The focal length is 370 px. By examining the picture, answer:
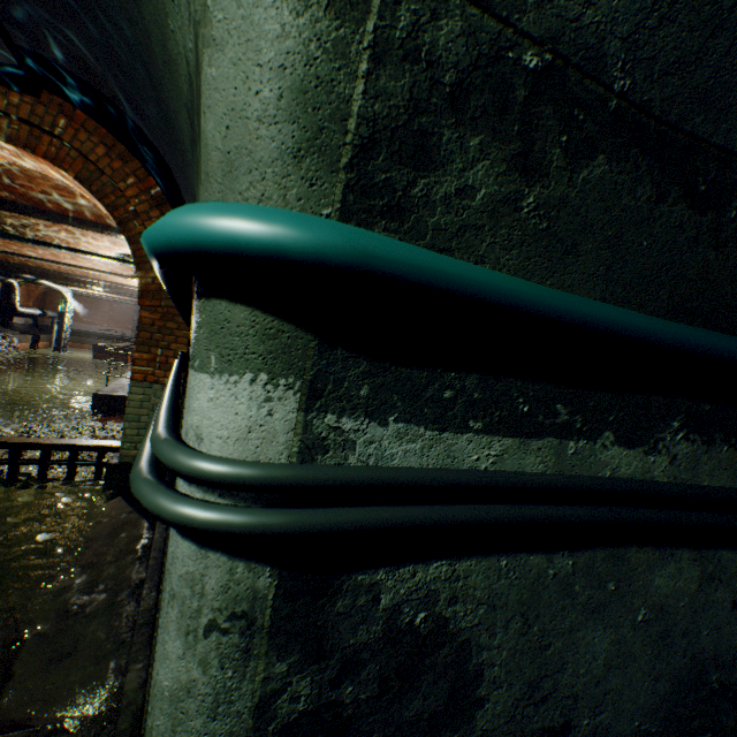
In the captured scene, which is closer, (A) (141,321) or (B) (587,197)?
(B) (587,197)

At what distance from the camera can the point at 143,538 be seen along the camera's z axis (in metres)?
3.40

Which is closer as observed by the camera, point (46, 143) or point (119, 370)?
point (46, 143)

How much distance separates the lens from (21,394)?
29.2m

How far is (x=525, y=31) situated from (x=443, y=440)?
1014 mm

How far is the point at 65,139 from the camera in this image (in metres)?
4.25

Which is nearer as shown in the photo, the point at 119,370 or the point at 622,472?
the point at 622,472

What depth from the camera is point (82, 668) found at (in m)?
2.15

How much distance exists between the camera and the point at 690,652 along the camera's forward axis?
143 centimetres

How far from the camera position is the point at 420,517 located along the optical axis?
91cm

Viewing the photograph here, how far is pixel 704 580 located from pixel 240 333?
191 cm

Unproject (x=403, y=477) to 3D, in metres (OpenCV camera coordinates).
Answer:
(0.09, 0.27, 0.91)

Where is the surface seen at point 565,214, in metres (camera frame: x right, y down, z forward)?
(0.56, -0.43, 1.04)

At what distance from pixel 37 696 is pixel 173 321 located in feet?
12.5

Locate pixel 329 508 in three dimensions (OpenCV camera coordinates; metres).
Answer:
(-0.09, 0.32, 0.83)

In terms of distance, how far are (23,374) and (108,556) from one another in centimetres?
3797

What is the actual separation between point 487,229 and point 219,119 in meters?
0.68

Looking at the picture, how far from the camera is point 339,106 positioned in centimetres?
77

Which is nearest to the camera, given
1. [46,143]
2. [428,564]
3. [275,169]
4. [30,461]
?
[275,169]

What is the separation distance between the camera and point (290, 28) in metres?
0.73

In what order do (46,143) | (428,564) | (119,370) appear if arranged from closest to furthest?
(428,564), (46,143), (119,370)

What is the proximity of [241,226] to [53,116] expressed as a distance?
217 inches

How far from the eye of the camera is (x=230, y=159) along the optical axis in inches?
31.0
